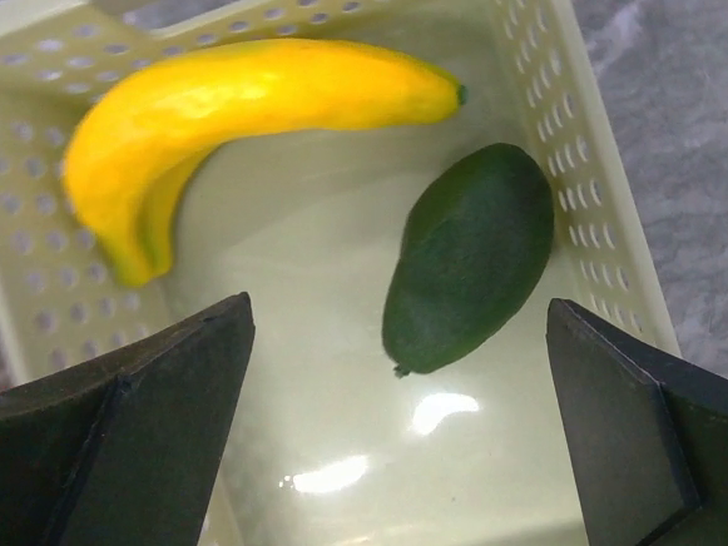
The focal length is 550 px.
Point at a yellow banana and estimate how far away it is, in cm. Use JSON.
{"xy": [272, 85], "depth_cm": 18.5}
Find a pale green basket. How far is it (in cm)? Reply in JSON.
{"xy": [468, 6], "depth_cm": 24.5}
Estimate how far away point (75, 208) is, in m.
0.207
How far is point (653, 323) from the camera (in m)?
0.165
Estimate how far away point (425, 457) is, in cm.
25.5
